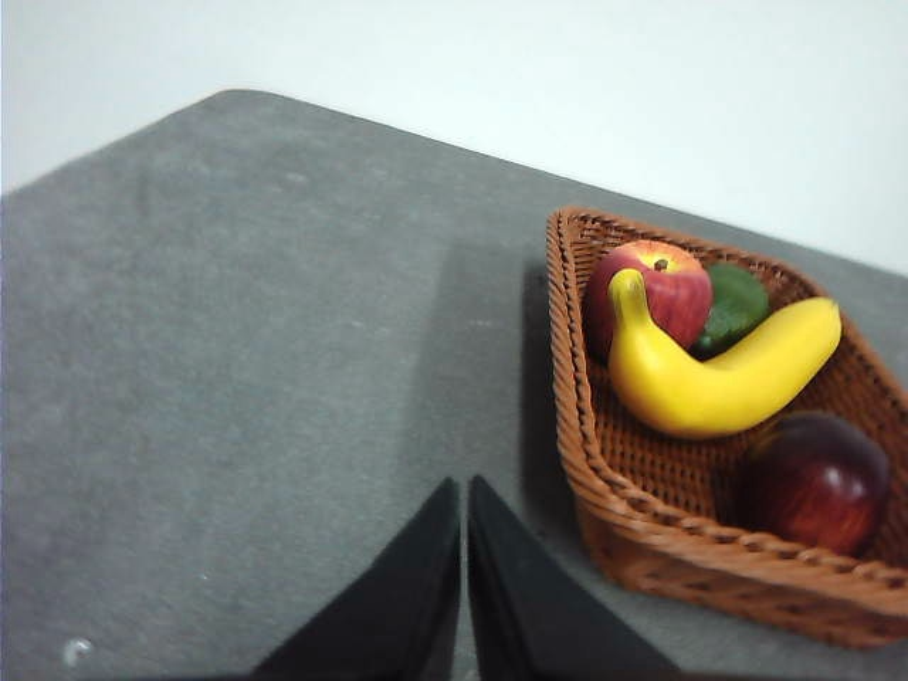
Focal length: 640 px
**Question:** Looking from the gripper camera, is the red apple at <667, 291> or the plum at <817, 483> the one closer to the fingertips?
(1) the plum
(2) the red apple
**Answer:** (1)

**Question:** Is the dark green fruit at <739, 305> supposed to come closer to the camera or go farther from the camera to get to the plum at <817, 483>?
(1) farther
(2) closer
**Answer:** (2)

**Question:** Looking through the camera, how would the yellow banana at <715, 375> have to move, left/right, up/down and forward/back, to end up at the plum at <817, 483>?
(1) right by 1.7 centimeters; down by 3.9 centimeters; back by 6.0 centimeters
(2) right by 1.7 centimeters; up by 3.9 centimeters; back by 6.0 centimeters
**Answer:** (1)

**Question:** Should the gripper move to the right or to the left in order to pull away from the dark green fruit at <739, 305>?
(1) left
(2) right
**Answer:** (1)

